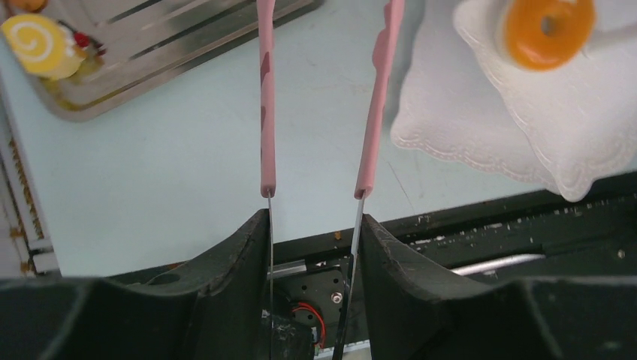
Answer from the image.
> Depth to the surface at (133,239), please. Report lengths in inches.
15.2 in
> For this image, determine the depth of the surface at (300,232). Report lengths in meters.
0.405 m
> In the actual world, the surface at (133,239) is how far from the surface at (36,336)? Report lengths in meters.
0.412 m
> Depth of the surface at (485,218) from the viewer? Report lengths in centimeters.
42.6 cm
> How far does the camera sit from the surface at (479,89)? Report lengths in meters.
0.398 m
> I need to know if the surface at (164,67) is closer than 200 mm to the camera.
no
